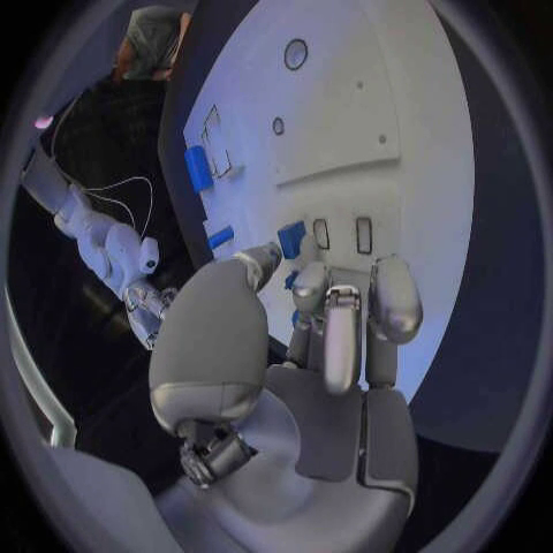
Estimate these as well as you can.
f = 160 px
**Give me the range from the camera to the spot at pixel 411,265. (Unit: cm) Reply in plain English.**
The spot at pixel 411,265 sits about 9.2 centimetres away.

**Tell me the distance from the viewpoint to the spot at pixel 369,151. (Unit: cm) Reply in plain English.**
I'd say 7.7 centimetres.

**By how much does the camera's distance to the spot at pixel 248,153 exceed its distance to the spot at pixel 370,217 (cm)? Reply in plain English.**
5.6 centimetres behind.

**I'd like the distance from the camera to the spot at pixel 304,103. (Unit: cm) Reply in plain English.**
Estimated at 8.8 centimetres.

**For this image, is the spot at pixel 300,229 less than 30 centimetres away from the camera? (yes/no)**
yes

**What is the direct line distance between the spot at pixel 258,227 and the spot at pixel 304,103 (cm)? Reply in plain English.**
Around 12.3 centimetres.

